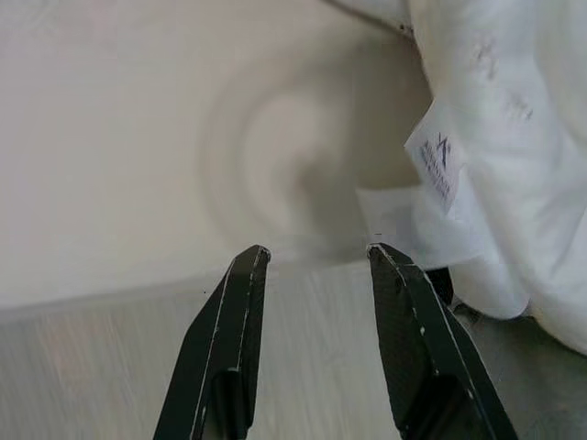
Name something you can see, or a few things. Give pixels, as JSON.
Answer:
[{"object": "comforter", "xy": [514, 137]}, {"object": "white label", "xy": [438, 160]}]

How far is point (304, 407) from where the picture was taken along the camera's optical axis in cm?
76.6

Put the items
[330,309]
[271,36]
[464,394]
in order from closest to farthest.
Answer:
[464,394], [271,36], [330,309]

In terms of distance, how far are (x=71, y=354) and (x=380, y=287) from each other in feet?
3.152

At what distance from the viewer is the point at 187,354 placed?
0.218 feet

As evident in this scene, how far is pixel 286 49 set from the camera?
0.262m

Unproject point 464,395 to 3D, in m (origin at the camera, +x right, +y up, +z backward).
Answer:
(0.028, -0.029, -0.063)

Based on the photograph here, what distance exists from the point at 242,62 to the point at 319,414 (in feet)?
2.348

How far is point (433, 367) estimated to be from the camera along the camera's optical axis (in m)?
0.065

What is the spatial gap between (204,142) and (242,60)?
2.54 inches

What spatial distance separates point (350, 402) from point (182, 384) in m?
0.783

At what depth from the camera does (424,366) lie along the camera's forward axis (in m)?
0.069

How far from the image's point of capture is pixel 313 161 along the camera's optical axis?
0.885ft

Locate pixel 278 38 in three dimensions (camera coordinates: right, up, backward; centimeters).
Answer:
(-1.4, 12.6, -26.1)

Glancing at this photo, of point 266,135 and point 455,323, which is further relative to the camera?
point 266,135

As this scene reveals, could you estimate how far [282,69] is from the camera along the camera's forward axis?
0.864 feet

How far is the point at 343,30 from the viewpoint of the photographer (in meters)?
0.256

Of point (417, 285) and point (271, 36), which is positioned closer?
point (417, 285)
